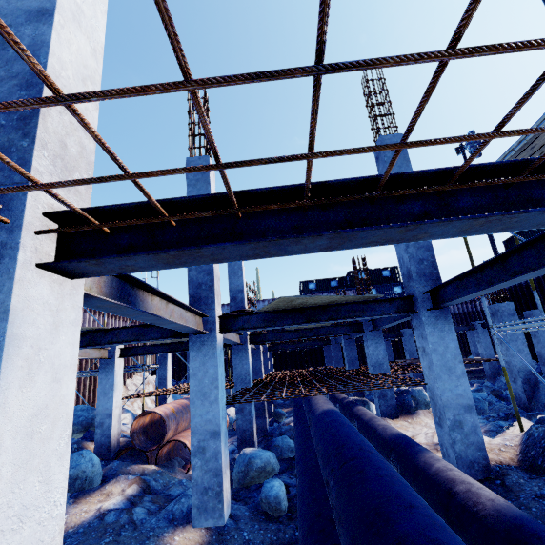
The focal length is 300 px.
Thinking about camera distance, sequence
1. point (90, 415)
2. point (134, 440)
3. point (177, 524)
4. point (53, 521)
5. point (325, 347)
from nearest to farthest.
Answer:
point (53, 521) < point (177, 524) < point (134, 440) < point (90, 415) < point (325, 347)

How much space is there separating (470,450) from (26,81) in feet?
26.4

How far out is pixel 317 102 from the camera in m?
1.20

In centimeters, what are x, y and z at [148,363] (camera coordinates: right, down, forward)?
(-1079, 790, 2679)

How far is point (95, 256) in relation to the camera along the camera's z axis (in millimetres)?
2092

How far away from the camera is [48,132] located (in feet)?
7.12

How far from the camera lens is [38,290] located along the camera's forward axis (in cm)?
194

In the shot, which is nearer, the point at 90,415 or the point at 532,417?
the point at 532,417

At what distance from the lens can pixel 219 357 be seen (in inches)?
261

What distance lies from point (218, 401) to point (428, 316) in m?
4.72

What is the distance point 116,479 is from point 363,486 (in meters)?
8.42

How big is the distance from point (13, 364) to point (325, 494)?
3.54 m

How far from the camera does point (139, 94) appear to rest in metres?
1.05

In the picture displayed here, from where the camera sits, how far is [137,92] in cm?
104

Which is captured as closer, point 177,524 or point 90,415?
point 177,524

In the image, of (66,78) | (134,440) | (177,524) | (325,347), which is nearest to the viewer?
(66,78)

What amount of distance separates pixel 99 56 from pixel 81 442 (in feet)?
41.5

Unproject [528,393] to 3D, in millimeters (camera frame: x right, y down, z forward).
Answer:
(8808, 4173, 10380)

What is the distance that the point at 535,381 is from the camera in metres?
10.5

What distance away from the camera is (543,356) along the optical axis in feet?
50.6

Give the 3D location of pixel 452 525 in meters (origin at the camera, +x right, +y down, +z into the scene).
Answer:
(1.96, 2.75, 3.31)

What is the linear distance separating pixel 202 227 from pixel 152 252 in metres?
0.37

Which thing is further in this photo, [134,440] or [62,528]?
[134,440]
